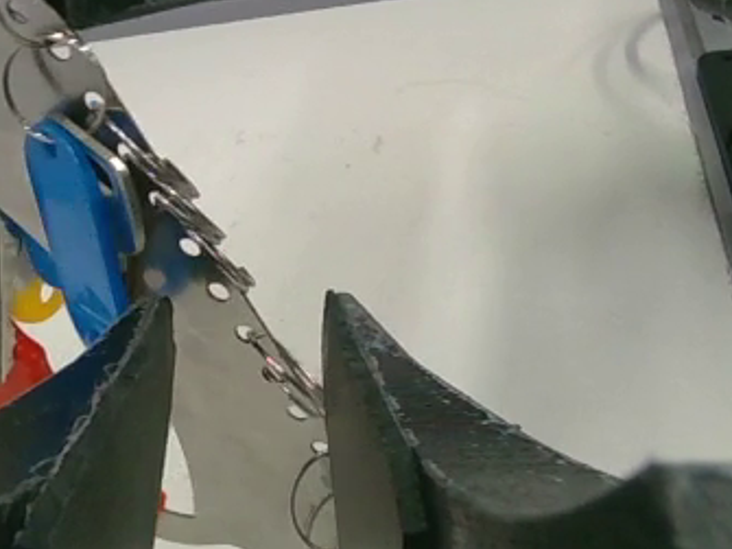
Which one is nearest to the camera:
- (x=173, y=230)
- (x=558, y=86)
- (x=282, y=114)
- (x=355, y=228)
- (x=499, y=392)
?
(x=173, y=230)

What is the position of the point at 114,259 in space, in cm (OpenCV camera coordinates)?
(-4.4, -0.3, 14.4)

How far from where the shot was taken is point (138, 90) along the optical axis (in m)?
0.626

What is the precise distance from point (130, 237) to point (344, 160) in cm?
36.5

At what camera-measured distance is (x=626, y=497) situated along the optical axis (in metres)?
0.039

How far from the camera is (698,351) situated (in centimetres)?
35.6

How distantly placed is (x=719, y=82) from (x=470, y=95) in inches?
5.33

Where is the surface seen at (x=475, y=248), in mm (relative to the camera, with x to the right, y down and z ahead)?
(51, -13, 424)

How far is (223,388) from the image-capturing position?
0.177 m

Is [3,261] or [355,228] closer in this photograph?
[3,261]

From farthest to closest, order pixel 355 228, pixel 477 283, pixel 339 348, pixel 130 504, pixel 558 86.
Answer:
pixel 558 86 → pixel 355 228 → pixel 477 283 → pixel 339 348 → pixel 130 504

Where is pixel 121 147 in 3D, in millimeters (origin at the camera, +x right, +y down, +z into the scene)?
(-39, -20, 134)

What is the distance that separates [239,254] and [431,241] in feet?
0.333

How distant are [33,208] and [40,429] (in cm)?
6.9

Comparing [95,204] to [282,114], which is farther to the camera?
[282,114]

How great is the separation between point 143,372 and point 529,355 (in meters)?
0.278

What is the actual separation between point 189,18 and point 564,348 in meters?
0.488

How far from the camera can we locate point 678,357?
1.169ft

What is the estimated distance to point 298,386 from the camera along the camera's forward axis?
6.81 inches

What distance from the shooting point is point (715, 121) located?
457mm

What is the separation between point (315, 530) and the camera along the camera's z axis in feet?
0.578

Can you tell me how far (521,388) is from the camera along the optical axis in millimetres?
357
